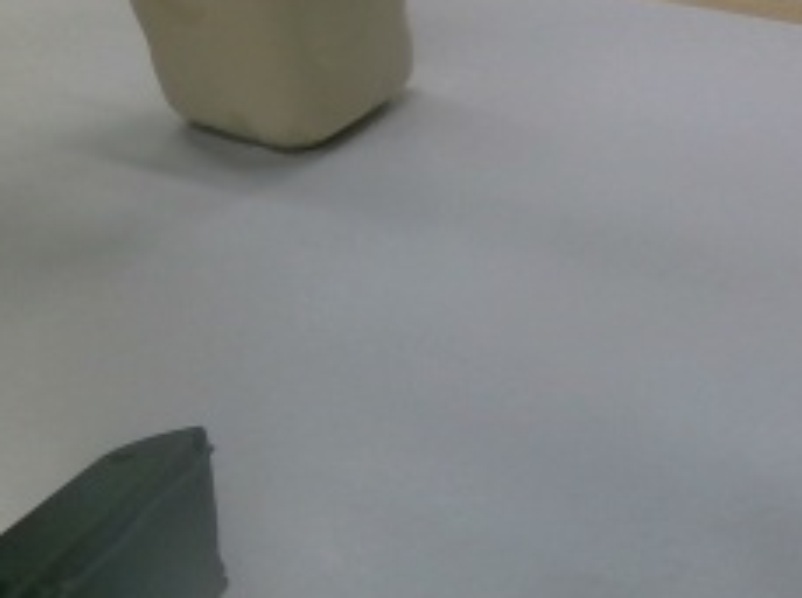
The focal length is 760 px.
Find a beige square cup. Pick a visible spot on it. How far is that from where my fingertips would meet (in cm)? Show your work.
Where the fingertips would meet: pixel (545, 452), depth ~ 11.2 cm
Beige square cup: pixel (278, 61), depth ~ 25.2 cm
Ahead = object depth - fingertip depth = 25.2 - 11.2 = 14.0 cm
Right of the fingertips ~ -7.8 cm
Down from the fingertips ~ -12.2 cm
Straight-line distance = sqrt(ahead**2 + right**2 + down**2) = sqrt(14.0**2 + (-7.8)**2 + (-12.2)**2) = 20.1 cm
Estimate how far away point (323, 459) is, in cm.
17.8
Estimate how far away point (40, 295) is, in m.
0.23
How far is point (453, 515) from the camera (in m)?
0.17
